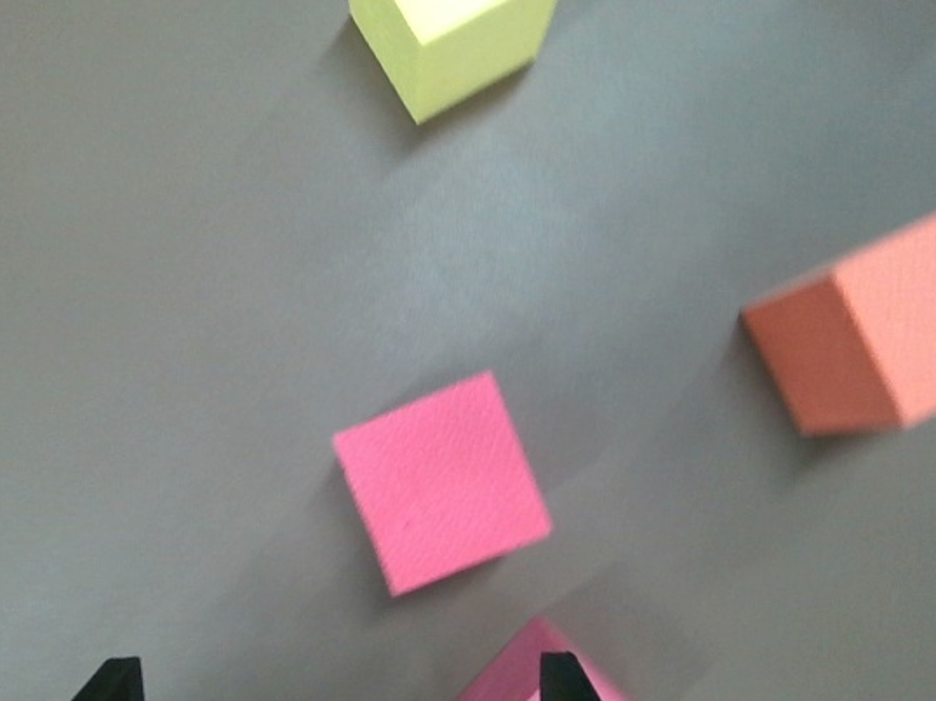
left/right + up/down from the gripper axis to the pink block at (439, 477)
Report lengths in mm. Shift 30 mm to the right and 31 mm up.
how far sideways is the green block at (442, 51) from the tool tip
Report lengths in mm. Probably 33 mm to the right.
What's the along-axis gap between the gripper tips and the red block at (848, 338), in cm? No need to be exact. 9 cm or so.
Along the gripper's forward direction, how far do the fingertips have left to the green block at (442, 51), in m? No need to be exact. Estimated 0.11 m.
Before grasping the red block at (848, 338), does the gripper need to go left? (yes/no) No
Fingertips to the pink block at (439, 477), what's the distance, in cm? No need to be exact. Looks like 9 cm.
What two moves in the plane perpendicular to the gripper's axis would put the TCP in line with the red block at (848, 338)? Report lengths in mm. To center the red block at (848, 338) on the tool axis, the gripper moves 178 mm to the right and 80 mm up.
